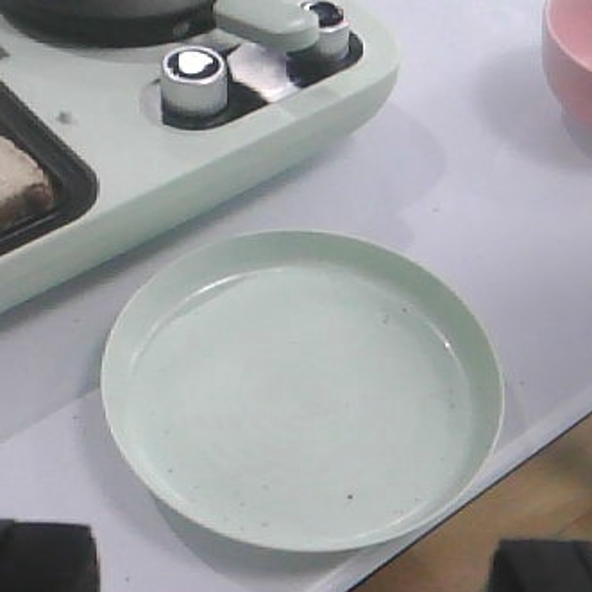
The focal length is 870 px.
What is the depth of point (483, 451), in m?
0.388
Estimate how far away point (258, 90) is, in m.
0.460
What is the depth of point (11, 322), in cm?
43.6
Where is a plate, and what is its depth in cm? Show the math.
Pixel: (303, 389)
Opposite edges: (102, 391), (501, 391)
Apparent size = 501 - 102 = 399 px
Actual size ≈ 18.2 cm
Distance = focal length * actual size / apparent size = 870 * 18.2 / 399 = 39.7 cm
